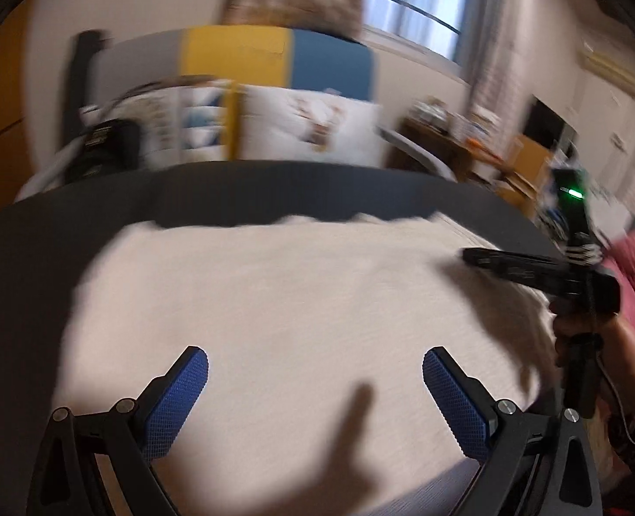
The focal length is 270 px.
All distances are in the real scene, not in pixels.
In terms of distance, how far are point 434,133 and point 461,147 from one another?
0.185 m

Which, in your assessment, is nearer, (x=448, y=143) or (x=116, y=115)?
(x=116, y=115)

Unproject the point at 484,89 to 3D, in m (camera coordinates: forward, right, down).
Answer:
(1.322, 1.150, -1.193)

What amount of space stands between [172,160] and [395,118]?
1265 mm

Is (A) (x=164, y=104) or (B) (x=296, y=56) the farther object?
(B) (x=296, y=56)

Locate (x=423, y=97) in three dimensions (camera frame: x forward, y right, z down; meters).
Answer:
(1.375, 0.657, -1.009)

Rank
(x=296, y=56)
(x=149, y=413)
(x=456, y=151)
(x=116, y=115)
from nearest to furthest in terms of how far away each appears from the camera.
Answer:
(x=149, y=413)
(x=116, y=115)
(x=296, y=56)
(x=456, y=151)

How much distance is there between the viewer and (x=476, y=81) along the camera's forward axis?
1.358 m

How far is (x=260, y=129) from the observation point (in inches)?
31.48

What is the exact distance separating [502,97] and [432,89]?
54.4cm

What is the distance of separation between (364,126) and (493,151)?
3.651ft

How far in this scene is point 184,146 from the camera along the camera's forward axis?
713mm

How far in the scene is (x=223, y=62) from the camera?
72.3 cm

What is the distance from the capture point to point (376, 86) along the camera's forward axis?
123.6cm

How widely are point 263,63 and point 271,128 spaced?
291 mm

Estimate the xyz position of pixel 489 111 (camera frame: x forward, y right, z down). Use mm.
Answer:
(1265, 1085, -952)

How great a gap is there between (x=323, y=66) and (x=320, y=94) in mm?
167

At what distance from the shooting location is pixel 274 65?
2.620 ft

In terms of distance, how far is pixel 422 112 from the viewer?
1333 mm

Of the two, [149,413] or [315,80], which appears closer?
[149,413]

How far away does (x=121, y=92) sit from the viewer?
62.3cm

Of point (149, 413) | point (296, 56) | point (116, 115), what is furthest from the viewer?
point (296, 56)

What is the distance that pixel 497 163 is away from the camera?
3.841 ft
